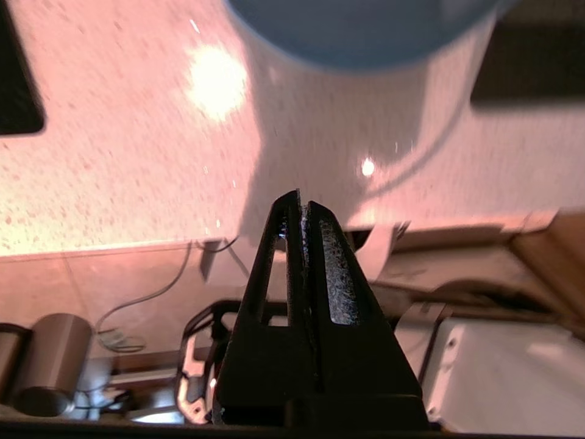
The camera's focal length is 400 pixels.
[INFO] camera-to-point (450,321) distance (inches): 19
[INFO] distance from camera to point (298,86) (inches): 11
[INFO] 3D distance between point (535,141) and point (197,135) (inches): 11
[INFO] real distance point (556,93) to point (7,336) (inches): 67
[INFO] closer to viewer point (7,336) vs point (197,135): point (197,135)
